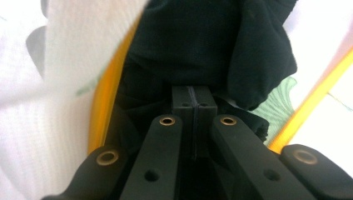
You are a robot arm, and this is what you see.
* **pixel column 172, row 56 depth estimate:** 8.9 centimeters
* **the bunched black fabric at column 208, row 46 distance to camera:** 8.6 centimeters
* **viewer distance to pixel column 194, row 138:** 8.0 centimeters
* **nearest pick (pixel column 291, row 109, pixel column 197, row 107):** Pixel column 197, row 107
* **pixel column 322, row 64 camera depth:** 10.7 centimeters
